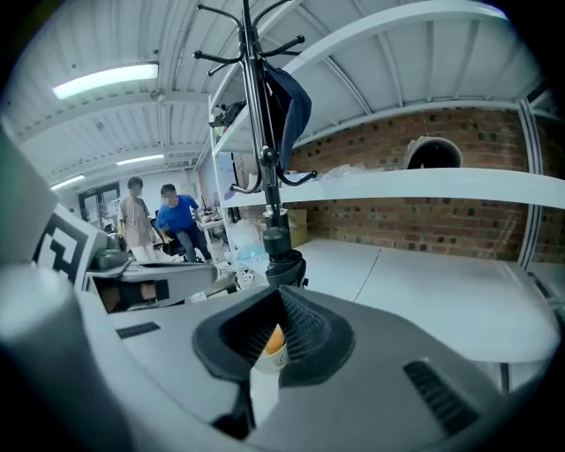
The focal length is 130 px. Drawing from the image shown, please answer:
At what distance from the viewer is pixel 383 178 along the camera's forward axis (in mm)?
225

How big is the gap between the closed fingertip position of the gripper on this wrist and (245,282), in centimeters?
130.4

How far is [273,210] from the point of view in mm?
266

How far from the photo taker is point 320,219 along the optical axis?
3.721 ft

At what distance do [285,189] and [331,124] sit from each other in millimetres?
704

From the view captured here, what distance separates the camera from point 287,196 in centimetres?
44.6

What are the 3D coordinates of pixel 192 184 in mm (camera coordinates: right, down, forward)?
(-3479, -1504, 4573)

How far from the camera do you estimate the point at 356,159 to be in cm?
78.2

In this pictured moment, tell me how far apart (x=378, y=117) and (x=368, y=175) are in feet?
2.340

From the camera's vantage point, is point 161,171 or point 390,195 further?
point 161,171

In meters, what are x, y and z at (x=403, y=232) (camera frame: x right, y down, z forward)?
(0.771, 0.060, 0.673)

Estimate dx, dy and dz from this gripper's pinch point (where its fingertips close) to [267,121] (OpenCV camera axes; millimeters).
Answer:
(-22, -258, 123)

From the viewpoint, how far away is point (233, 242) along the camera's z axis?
3.407ft

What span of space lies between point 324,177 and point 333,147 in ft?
1.951

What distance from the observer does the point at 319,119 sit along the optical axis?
0.676 meters

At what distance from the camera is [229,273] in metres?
1.505

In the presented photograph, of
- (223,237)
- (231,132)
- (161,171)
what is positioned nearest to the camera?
(231,132)

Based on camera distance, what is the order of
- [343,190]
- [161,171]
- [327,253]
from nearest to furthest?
[343,190]
[327,253]
[161,171]

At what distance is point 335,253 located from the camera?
0.797m

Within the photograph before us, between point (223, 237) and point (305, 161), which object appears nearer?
point (305, 161)

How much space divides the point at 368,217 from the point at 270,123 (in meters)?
0.877

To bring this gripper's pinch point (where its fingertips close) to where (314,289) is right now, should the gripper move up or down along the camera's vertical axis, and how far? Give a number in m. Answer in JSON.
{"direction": "down", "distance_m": 0.230}

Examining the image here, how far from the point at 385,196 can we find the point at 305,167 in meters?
0.970

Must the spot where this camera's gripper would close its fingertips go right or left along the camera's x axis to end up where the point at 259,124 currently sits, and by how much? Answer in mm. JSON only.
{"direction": "left", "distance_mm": 35}

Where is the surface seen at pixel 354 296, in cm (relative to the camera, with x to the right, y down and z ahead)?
(28.0, 28.1, 43.8)

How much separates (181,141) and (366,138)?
14.033 ft

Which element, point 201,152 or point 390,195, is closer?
point 390,195
